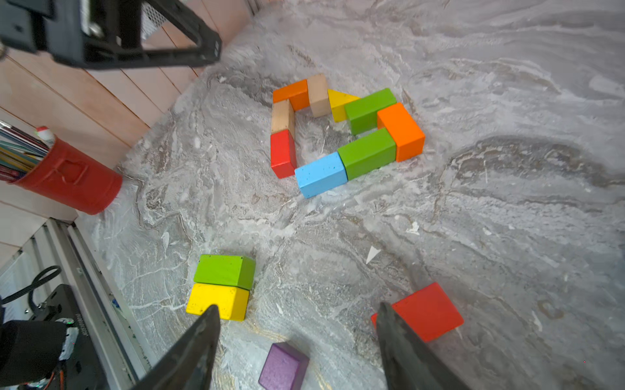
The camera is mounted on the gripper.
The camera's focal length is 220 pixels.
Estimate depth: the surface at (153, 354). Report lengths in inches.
10.0
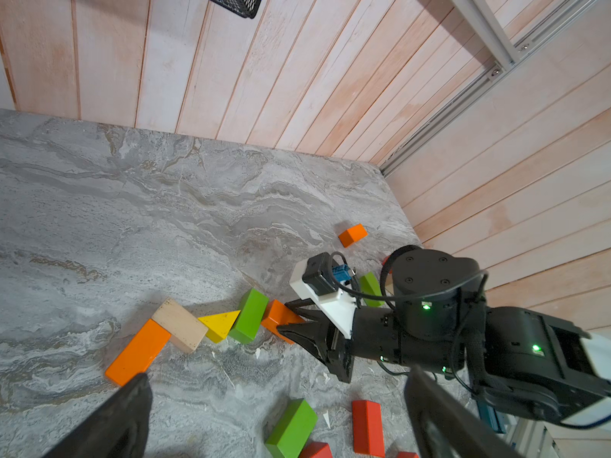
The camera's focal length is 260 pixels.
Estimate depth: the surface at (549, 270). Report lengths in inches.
26.2
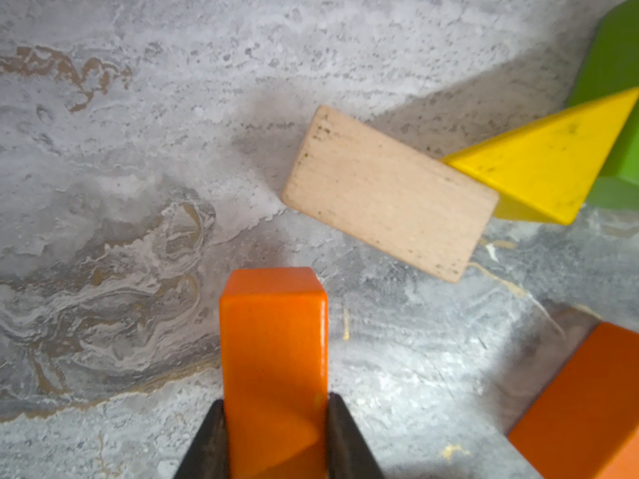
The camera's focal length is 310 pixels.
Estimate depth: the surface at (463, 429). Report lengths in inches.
5.4
